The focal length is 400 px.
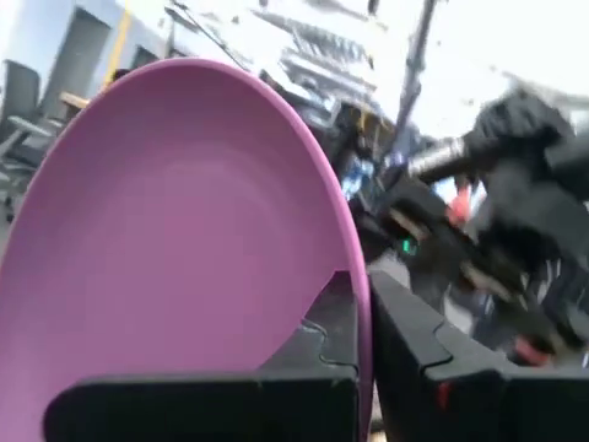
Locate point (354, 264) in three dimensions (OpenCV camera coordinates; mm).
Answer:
(14, 10, 93)

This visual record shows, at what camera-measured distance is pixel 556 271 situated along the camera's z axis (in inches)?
10.66

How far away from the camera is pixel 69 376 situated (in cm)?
16.2

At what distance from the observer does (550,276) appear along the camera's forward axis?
274mm

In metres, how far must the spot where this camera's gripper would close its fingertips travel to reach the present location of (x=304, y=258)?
0.028

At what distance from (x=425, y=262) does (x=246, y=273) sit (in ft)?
0.625

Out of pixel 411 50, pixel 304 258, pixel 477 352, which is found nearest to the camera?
pixel 477 352

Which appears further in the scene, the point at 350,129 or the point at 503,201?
the point at 350,129

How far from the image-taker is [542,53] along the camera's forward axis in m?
3.388

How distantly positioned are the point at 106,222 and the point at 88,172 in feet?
0.071

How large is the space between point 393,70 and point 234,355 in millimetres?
4621

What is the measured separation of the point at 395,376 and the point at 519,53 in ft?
14.302

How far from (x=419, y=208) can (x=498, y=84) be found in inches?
173.81

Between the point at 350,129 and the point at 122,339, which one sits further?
the point at 350,129

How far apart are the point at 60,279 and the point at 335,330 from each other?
0.147m

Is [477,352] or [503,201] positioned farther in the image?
[503,201]

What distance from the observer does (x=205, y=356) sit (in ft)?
0.482

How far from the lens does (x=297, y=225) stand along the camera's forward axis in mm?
132

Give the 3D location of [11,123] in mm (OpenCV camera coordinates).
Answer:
(-1940, -672, 2880)

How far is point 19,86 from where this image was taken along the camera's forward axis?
2.922 metres

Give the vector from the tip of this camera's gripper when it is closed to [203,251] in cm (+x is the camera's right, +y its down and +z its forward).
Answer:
(-5.3, -0.9, 4.7)

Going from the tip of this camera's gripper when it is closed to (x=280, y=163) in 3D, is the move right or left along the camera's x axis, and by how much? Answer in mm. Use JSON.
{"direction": "left", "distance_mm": 23}

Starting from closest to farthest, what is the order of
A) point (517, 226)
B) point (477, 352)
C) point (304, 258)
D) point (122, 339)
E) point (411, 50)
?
point (477, 352) → point (304, 258) → point (122, 339) → point (517, 226) → point (411, 50)

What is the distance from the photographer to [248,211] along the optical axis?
0.147 metres

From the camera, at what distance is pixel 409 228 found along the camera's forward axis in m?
0.308

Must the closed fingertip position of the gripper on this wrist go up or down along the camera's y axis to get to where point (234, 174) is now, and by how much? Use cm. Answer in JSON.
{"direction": "up", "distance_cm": 3.7}

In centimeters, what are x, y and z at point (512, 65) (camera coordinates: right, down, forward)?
(213.8, -152.6, 374.1)
